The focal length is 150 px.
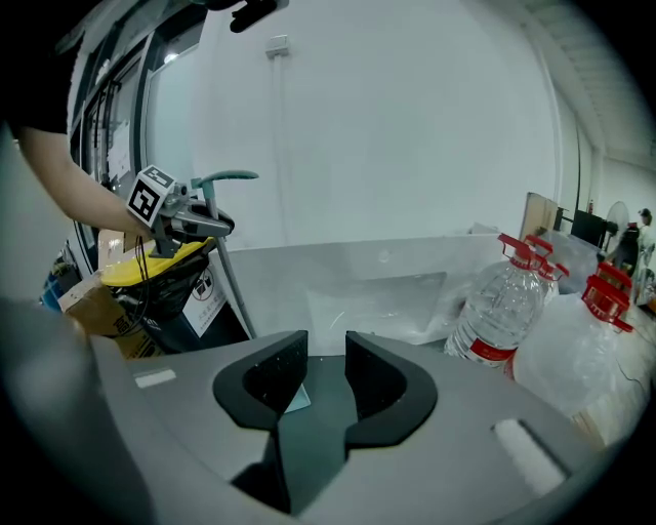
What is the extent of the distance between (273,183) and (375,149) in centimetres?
36.8

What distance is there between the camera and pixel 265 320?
0.489 metres

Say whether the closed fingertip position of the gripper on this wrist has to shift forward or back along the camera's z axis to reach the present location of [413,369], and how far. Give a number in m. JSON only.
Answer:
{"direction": "back", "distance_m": 0.048}

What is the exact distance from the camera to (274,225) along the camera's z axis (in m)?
0.553

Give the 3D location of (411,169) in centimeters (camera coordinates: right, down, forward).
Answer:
(29.7, -31.0, 46.6)

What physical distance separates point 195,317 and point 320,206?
21.17 inches

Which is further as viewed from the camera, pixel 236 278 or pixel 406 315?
pixel 406 315

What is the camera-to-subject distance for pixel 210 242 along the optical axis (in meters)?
0.417

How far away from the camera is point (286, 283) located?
0.418 metres

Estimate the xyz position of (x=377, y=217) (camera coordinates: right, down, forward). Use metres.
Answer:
(0.183, -0.144, 0.540)

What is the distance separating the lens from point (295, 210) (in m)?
0.533

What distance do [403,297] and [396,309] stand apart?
0.053 meters

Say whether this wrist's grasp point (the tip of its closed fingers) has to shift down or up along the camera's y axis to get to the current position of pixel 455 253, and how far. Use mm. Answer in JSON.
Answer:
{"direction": "up", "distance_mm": 64}

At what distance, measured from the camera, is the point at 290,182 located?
492 millimetres

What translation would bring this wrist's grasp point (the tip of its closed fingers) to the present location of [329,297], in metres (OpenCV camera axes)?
(0.013, 0.068, 0.348)

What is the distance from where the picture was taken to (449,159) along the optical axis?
0.438 meters

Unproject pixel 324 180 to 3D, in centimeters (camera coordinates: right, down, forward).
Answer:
(-1.0, -25.8, 49.2)

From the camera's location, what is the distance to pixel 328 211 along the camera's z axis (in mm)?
534

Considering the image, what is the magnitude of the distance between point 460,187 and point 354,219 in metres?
0.466

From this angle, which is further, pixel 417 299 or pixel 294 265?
pixel 417 299

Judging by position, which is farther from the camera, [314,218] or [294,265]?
[314,218]

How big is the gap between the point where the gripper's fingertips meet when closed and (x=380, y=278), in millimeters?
342

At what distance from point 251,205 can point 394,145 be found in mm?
547

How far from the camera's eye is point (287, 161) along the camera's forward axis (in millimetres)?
464

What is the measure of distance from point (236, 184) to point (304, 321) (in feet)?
1.800
